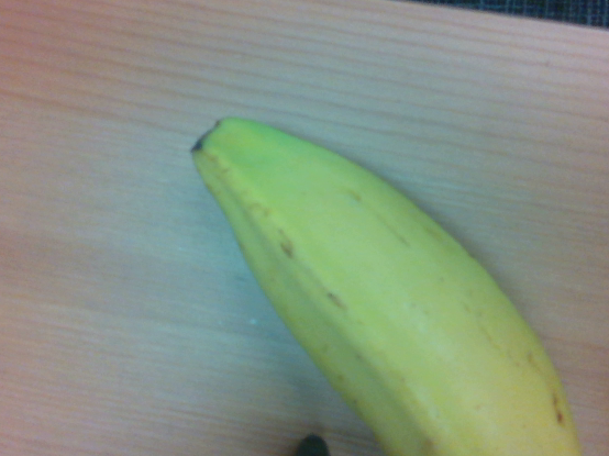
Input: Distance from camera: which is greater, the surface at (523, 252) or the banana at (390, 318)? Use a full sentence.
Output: Of the surface at (523, 252) and the banana at (390, 318), the one with the larger depth is the surface at (523, 252).
